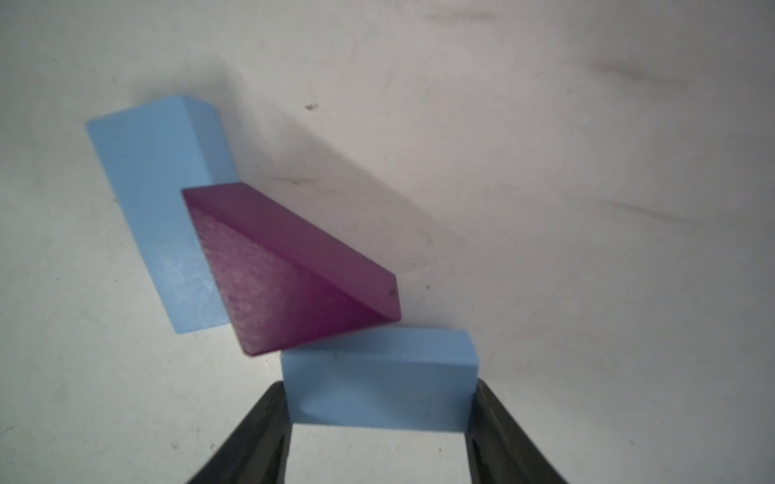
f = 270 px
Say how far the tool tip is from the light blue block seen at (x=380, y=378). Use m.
0.016 m.
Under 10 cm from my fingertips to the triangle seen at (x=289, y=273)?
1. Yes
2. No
1
